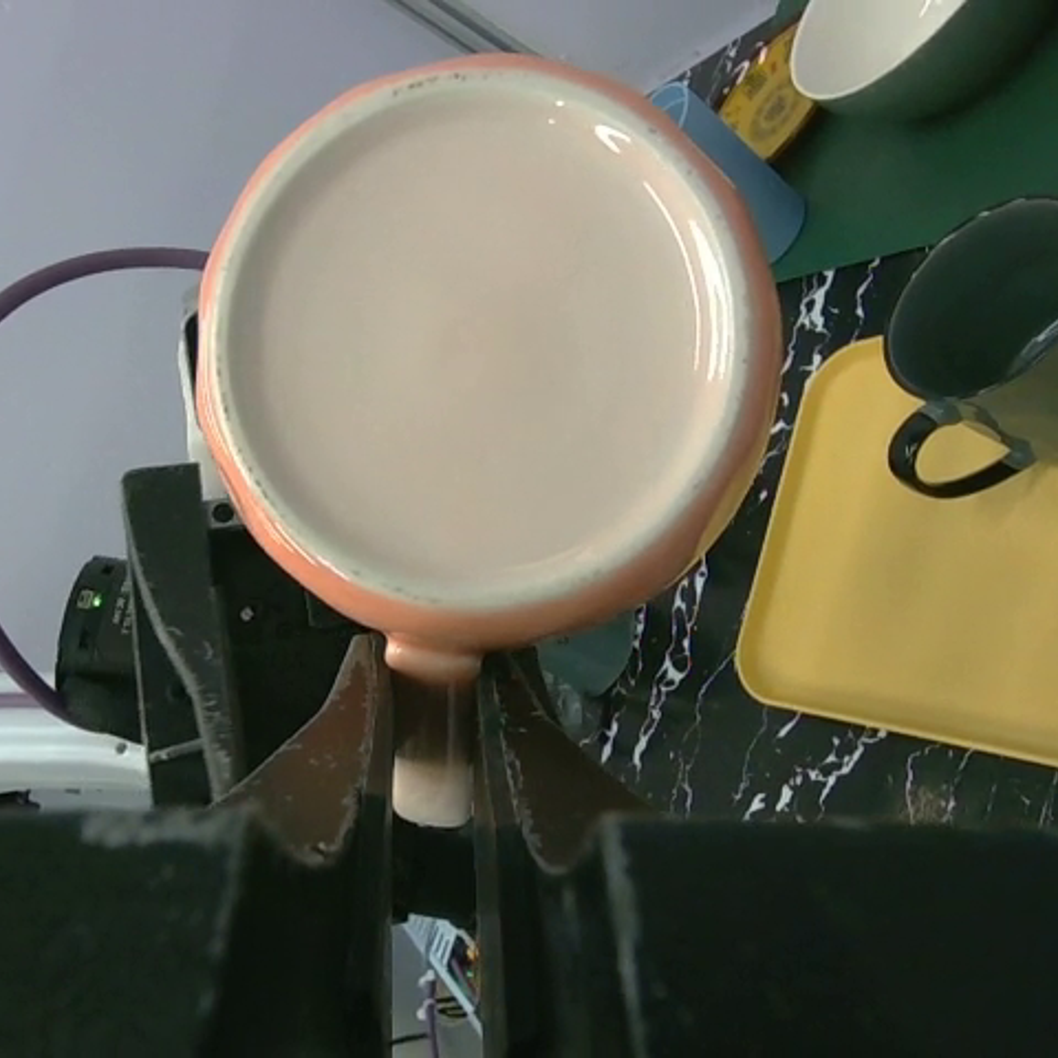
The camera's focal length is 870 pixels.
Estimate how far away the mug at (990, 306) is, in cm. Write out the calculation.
True size ≈ 11.1 cm
Endpoints: (968, 221), (1032, 464)
Size in pixels = √((1032 - 968)² + (464 - 221)²) = 251 px
Distance from the camera = focal length × true size / size in pixels = 870 × 11.1 / 251 = 38.5 cm
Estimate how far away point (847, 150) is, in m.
0.593
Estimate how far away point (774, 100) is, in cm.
68.7
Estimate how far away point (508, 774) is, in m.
0.086
